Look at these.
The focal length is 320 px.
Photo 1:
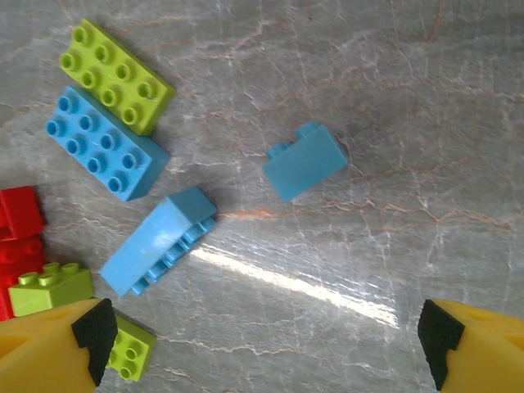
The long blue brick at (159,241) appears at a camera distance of 15.9cm.
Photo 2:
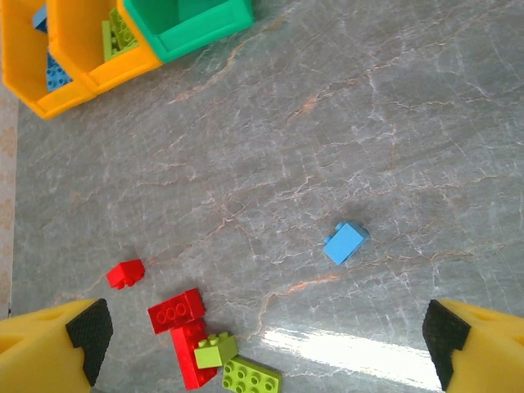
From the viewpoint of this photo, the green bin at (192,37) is 33.9cm away.
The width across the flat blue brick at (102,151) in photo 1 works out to 3.2cm.
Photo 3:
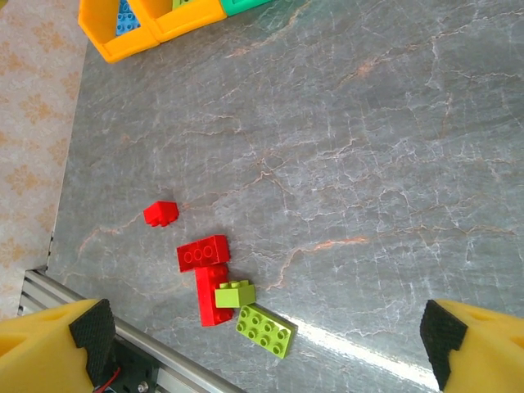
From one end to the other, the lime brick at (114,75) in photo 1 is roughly 6.6cm.
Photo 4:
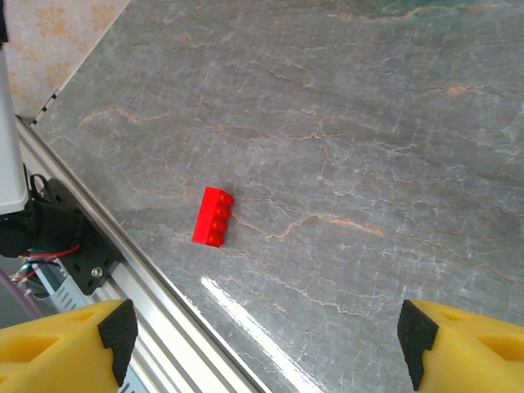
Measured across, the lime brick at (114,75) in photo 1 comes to 3.3cm.
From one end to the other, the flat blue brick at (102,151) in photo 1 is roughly 6.7cm.
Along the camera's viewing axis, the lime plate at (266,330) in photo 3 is 33.1cm out.
